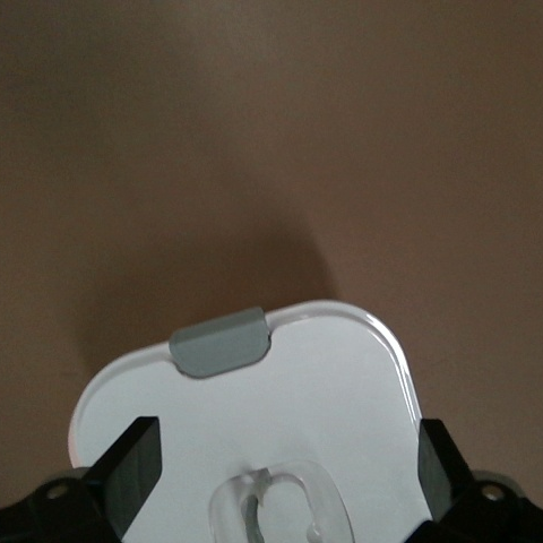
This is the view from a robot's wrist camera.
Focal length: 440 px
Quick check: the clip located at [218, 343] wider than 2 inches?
No.

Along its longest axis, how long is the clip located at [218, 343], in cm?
~7 centimetres.

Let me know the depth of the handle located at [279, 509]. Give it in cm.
~31 centimetres.

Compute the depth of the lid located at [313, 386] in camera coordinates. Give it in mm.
~299 millimetres.

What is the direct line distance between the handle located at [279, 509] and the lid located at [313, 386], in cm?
~10 centimetres.

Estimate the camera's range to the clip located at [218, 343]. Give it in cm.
~29 centimetres.

